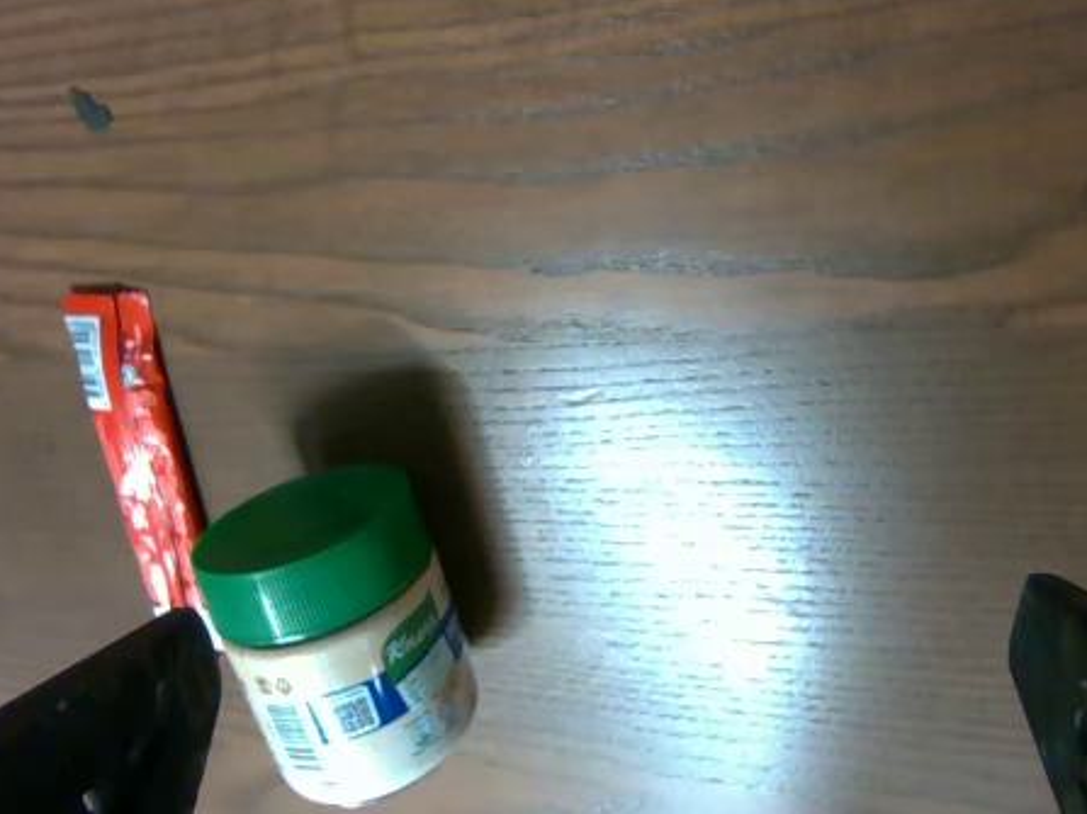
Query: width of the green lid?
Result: About 5.9cm.
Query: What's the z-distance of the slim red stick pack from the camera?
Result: The depth is 26.6cm.
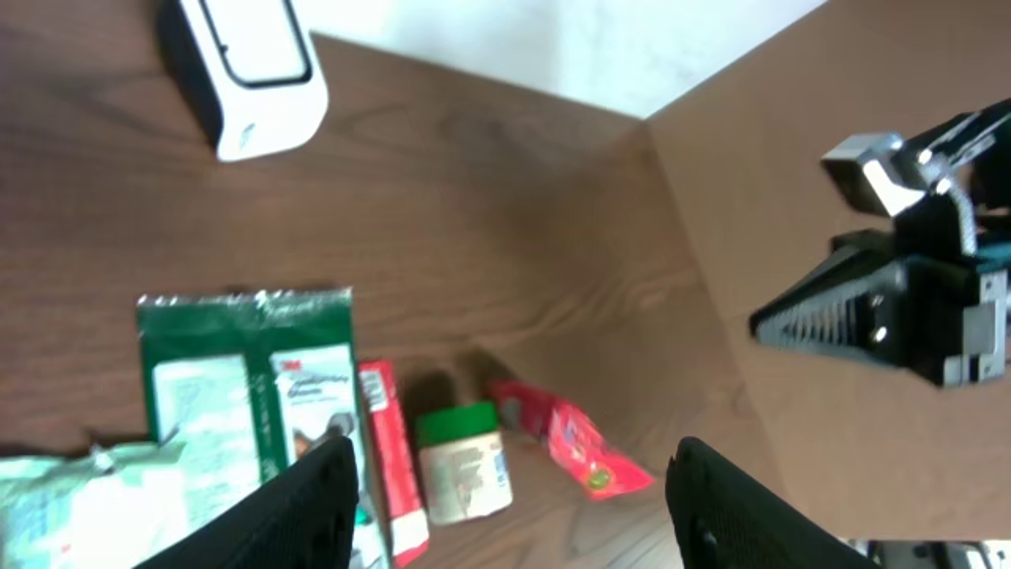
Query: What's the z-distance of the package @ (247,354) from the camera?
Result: The depth is 35.2cm.
